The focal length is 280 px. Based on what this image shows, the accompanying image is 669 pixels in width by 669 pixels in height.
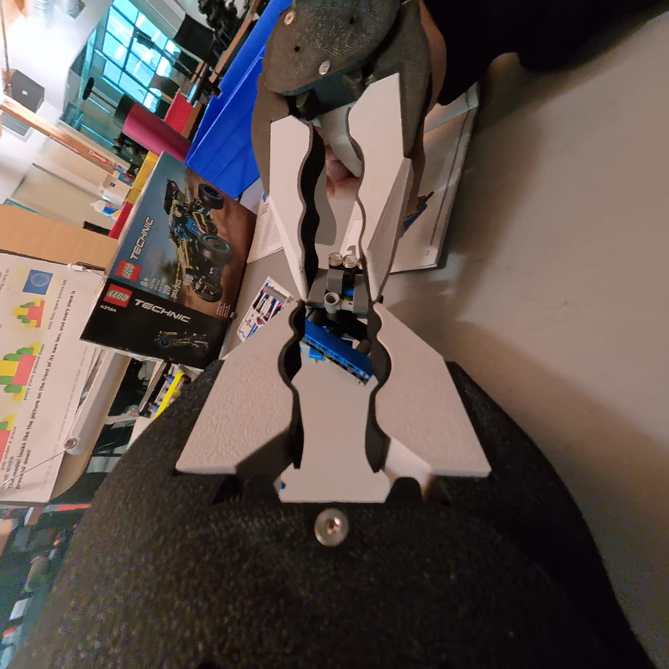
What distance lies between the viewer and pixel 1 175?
4.612 m

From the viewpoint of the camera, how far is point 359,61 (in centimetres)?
13.1

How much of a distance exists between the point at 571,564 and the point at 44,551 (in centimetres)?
221.5

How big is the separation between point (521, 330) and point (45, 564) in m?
2.548

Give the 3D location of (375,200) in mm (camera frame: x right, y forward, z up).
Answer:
(19, 128, 61)

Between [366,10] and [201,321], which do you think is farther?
[201,321]

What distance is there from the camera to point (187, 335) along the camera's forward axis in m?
0.346

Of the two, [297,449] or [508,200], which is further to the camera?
[508,200]

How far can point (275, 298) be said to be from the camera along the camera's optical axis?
32.6 centimetres

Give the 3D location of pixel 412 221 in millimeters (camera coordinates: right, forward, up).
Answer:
(59, 215, 87)

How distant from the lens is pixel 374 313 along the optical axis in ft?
0.407

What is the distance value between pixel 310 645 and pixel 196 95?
5.158 m

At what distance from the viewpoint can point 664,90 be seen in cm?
13.2

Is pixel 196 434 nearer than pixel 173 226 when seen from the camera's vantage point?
Yes

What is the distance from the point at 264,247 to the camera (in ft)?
1.272

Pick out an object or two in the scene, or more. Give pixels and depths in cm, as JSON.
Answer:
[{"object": "open booklet", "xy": [441, 202], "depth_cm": 20.0}, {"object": "grey table", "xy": [543, 253], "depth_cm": 14.5}, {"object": "sticker sheet", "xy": [260, 311], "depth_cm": 34.0}, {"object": "toy set box", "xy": [174, 260], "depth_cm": 34.4}]

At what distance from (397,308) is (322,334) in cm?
7.6

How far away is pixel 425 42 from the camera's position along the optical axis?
0.123 m
